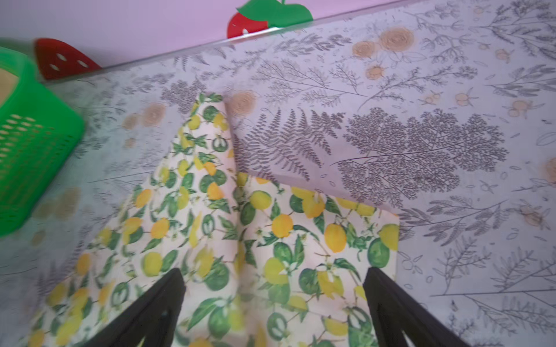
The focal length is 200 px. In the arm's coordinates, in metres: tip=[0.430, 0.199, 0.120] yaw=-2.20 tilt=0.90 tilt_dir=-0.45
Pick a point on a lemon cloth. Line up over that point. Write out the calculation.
Lemon cloth: at (273, 248)
Spot straight below the gripper: (299, 271)
Gap right in the picture ≈ -0.026 m
Gap up in the picture ≈ 0.021 m
Picture right, in the arm's axes = (cos(yaw), sin(yaw)) = (cos(-2.20), sin(-2.20)) = (-0.589, -0.808)
Picture up, in the arm's axes = (-sin(yaw), cos(yaw)) = (0.808, -0.589)
Move = gap right × picture right + gap up × picture up = -0.026 × (-0.589, -0.808) + 0.021 × (0.808, -0.589) = (0.032, 0.009) m
New position = tip + move = (0.430, 0.199) + (0.032, 0.009) = (0.462, 0.208) m
Distance to move = √(0.032² + 0.009²) = 0.033 m
Lined up before moving (within 0.02 m)? 0.033 ≥ 0.02, so no
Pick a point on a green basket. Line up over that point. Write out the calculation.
Green basket: at (45, 118)
Spot straight below the gripper: (299, 271)
Gap right in the picture ≈ -0.344 m
Gap up in the picture ≈ 0.180 m
Picture right, in the arm's axes = (cos(yaw), sin(yaw)) = (cos(-2.20), sin(-2.20)) = (-0.589, -0.808)
Picture up, in the arm's axes = (-sin(yaw), cos(yaw)) = (0.808, -0.589)
Move = gap right × picture right + gap up × picture up = -0.344 × (-0.589, -0.808) + 0.180 × (0.808, -0.589) = (0.348, 0.172) m
New position = tip + move = (0.430, 0.199) + (0.348, 0.172) = (0.778, 0.371) m
Distance to move = √(0.348² + 0.172²) = 0.388 m
Lined up before moving (within 0.02 m)? 0.388 ≥ 0.02, so no
